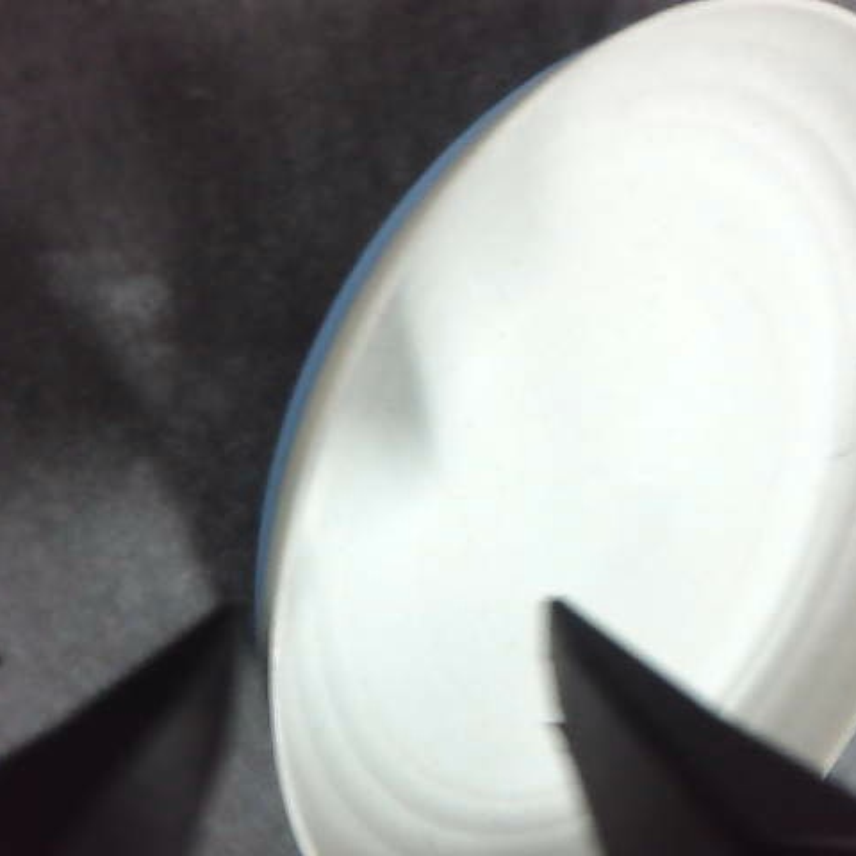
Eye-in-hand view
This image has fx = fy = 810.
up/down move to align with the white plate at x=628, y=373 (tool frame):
Up by 2 centimeters.
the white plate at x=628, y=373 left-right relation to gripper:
Right.
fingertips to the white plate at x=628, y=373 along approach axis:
7 centimeters.
